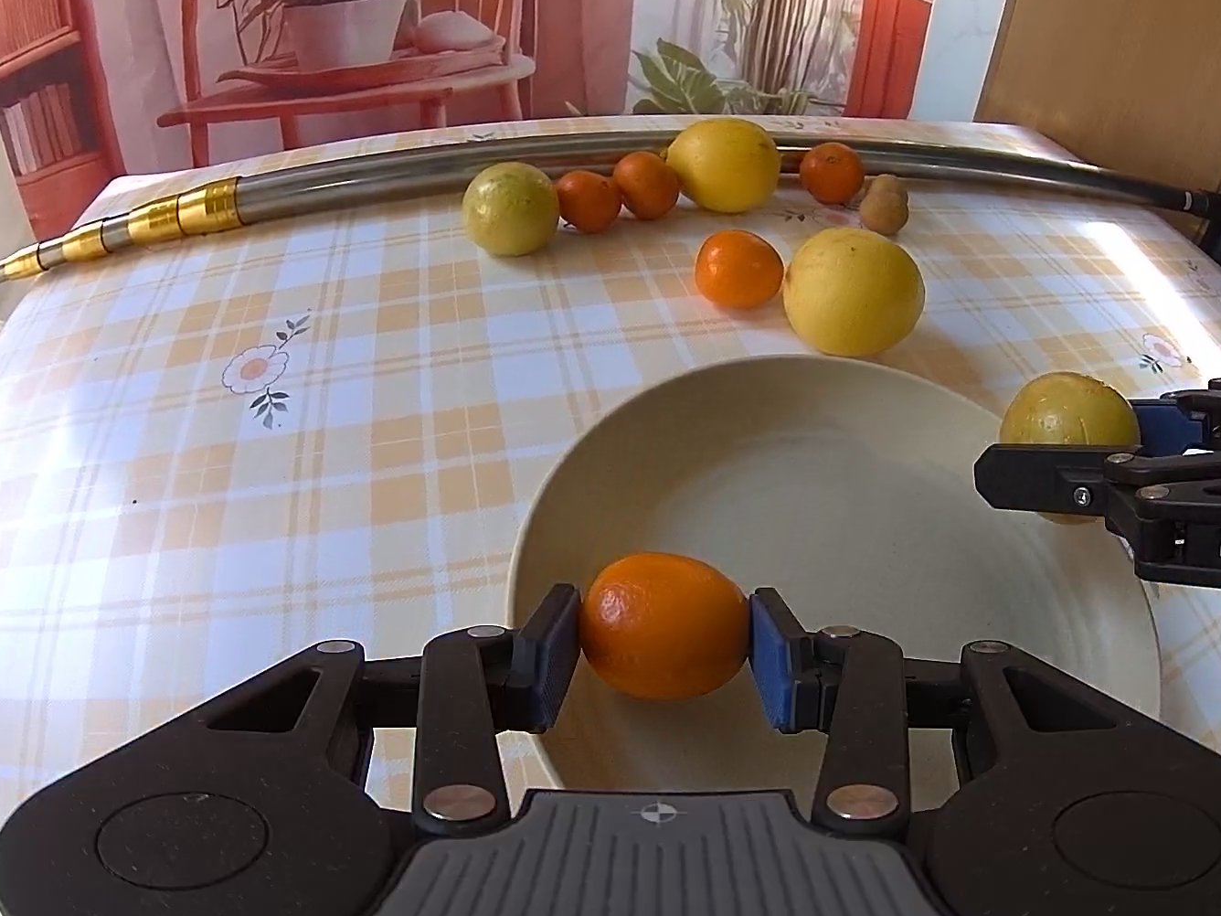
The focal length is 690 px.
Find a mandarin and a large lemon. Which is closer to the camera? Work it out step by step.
Mandarin: at (664, 623), depth ≈ 13.7 cm
Large lemon: at (853, 289), depth ≈ 25.6 cm
Compare the depths: 13.7 < 25.6
Closer: mandarin
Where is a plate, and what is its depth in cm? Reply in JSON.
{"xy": [822, 478], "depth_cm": 23.5}
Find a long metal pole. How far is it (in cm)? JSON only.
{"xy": [386, 177], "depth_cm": 34.8}
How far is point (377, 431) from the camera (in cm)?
24.0
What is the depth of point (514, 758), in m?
0.16
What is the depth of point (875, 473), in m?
0.24
